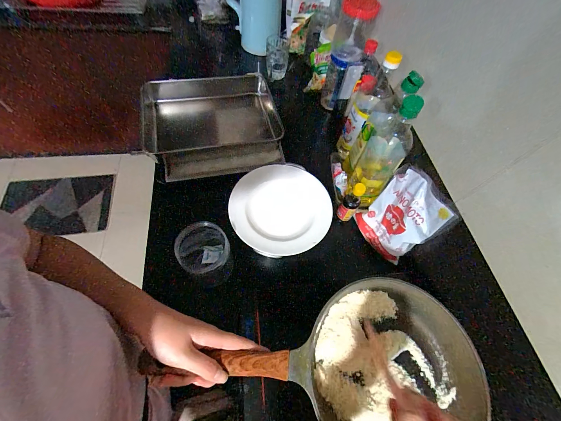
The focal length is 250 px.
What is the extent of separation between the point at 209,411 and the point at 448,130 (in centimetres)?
68.4

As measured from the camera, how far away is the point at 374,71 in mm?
605

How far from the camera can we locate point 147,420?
0.33 metres

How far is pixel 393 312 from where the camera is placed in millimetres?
416

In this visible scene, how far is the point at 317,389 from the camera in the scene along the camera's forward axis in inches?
13.99

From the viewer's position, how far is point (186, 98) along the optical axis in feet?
2.55

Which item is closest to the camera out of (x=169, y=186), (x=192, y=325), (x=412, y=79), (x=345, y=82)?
(x=192, y=325)

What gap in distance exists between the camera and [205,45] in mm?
1261

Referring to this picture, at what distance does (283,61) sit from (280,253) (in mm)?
734

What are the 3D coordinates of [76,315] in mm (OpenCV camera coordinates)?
(-190, 98, 230)

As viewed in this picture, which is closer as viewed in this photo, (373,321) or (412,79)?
(373,321)

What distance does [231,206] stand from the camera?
1.682 ft

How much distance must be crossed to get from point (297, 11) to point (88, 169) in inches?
63.92

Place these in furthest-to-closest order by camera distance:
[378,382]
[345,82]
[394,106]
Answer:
[345,82], [394,106], [378,382]

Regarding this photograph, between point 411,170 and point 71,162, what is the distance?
2.03m

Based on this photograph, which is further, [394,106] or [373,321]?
[394,106]

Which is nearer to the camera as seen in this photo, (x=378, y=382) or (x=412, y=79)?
(x=378, y=382)

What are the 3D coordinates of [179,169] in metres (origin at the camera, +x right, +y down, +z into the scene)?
(-0.265, -0.108, 0.645)

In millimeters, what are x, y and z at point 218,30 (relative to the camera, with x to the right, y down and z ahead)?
(-291, -845, 1155)

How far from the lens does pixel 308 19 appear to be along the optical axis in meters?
0.90

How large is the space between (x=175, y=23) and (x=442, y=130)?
138.8 centimetres

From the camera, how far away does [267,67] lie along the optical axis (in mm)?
925

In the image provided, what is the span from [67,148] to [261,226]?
1.86 meters
